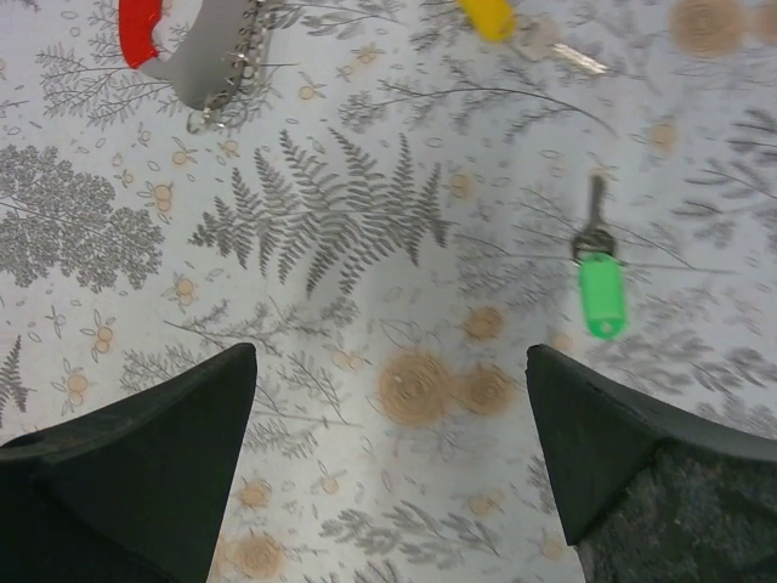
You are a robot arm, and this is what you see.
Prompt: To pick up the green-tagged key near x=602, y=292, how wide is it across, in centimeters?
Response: 2.3cm

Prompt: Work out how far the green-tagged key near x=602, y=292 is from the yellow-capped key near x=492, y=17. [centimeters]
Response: 16.8cm

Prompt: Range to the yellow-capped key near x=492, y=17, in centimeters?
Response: 26.8cm

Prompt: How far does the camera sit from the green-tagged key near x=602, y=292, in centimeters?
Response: 26.5cm

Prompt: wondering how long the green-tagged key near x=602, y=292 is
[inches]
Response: 1.9in

